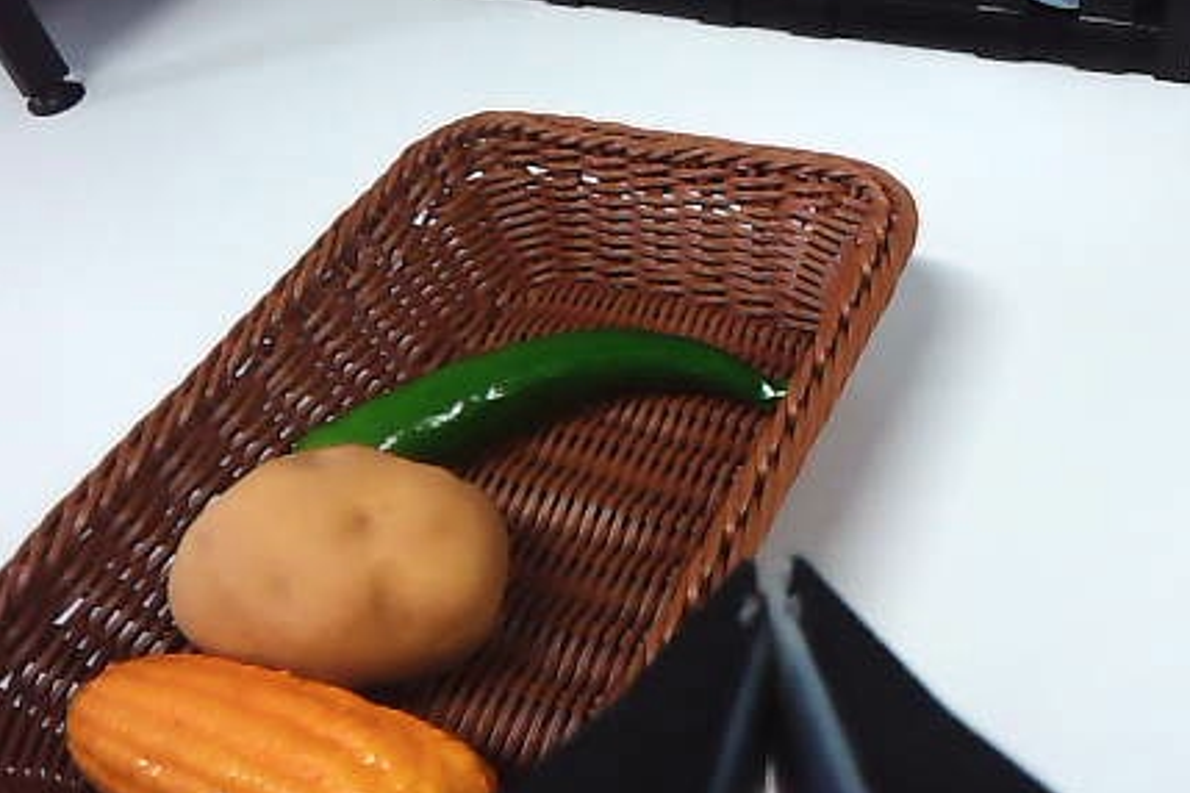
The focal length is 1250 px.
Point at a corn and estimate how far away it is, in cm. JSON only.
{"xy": [192, 741], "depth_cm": 30.2}
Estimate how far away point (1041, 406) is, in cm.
42.7
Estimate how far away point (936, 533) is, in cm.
39.5
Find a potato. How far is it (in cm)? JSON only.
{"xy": [348, 564], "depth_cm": 32.3}
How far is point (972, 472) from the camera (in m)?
0.41
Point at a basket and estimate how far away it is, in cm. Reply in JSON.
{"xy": [514, 228], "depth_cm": 48.1}
